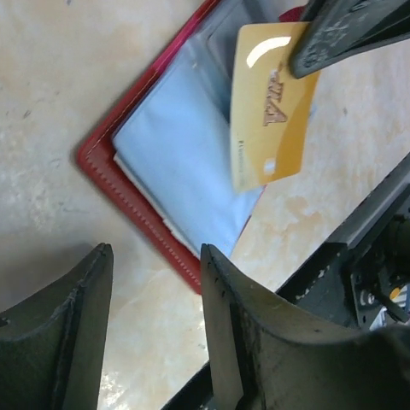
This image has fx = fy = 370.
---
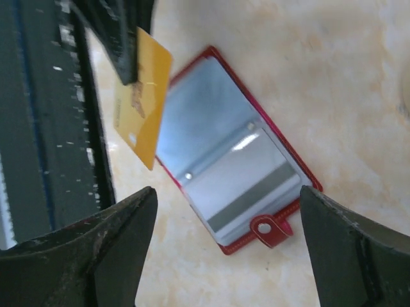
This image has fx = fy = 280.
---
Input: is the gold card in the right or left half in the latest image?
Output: left
